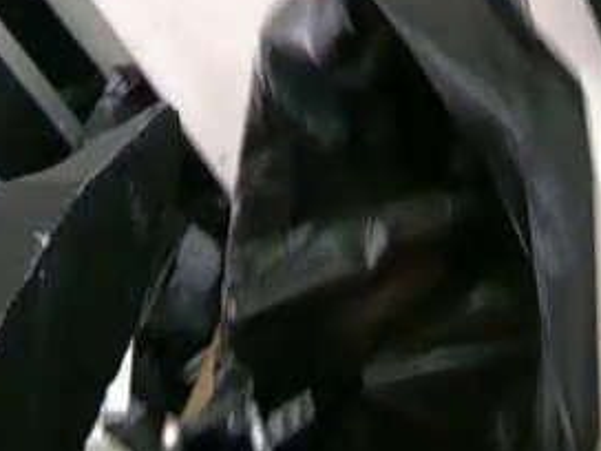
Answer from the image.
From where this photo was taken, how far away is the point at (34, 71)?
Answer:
128.8 cm
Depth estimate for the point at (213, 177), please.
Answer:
103.5 cm
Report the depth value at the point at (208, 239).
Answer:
105.0 cm
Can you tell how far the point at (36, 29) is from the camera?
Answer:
132.9 cm
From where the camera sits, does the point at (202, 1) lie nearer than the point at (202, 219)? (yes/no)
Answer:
Yes
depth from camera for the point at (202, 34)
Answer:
82.4 cm
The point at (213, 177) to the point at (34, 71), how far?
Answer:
44.2 cm
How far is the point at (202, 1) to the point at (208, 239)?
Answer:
32.9 cm
